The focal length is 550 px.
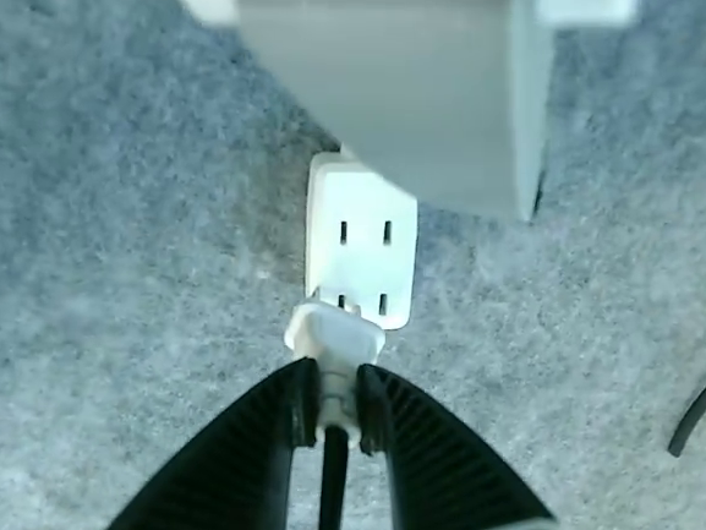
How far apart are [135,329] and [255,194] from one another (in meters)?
0.061

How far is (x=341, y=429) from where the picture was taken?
0.383 ft

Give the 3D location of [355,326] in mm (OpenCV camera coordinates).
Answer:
(1, 16, 142)

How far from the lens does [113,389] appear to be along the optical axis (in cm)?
19.3

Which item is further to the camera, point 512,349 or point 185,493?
point 512,349

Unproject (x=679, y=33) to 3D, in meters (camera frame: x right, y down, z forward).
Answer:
(0.120, -0.085, 0.202)

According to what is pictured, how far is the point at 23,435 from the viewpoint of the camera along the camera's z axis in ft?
0.623

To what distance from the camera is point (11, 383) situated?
0.181 metres

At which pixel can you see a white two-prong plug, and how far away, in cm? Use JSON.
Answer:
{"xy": [333, 335], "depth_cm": 13.7}

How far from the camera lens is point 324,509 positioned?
0.110m

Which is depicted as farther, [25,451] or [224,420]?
[25,451]

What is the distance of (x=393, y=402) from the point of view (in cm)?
11.2

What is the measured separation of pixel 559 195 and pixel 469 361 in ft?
0.261

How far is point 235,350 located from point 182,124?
0.082 metres

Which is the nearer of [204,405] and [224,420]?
[224,420]

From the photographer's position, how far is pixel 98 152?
0.159 meters

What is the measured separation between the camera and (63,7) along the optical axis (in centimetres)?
14.2

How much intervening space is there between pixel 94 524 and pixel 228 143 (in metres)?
0.156

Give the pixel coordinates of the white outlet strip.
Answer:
[364, 256]
